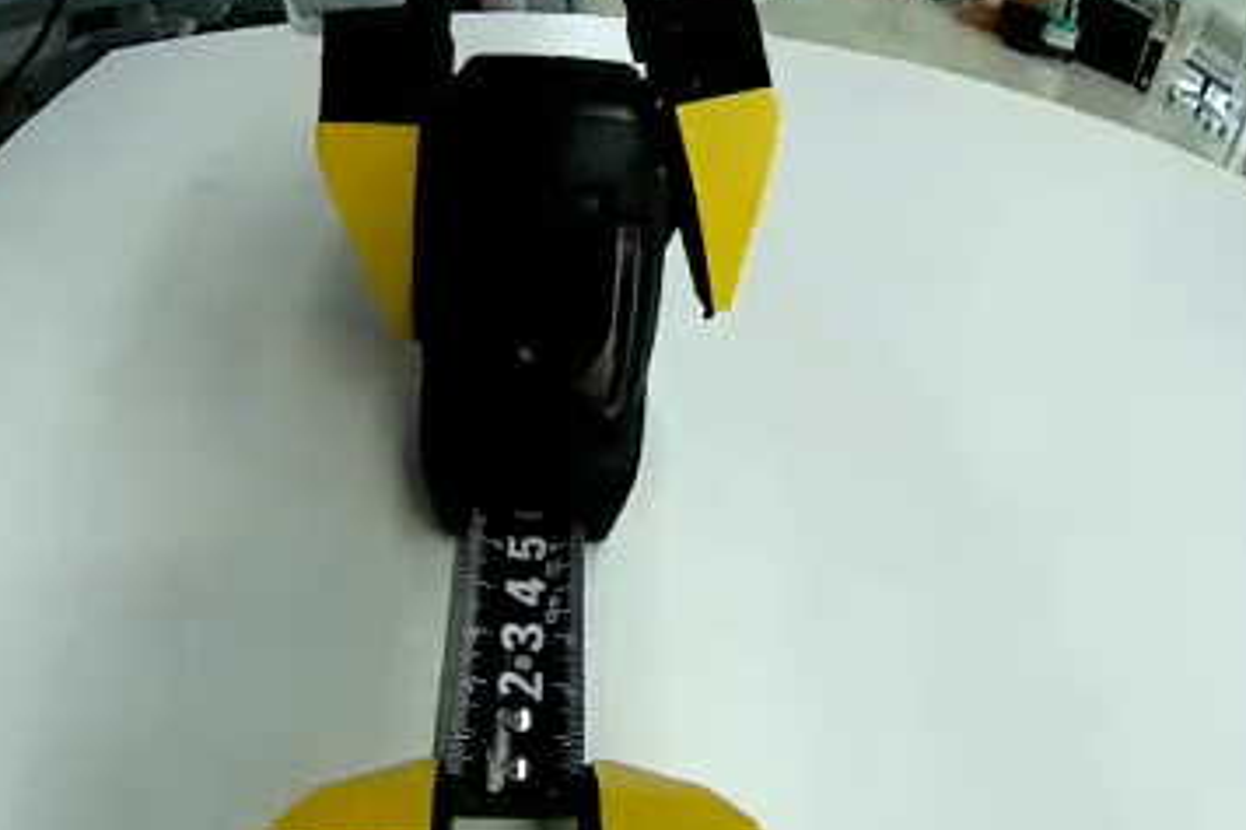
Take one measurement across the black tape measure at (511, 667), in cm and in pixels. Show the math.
Actual span ≈ 2.5 cm
Edge pixels: (446, 667), (582, 667)
Apparent span = 582 − 446 = 136 px
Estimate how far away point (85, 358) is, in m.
0.194
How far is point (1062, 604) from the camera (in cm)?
14.8
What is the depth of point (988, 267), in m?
0.246
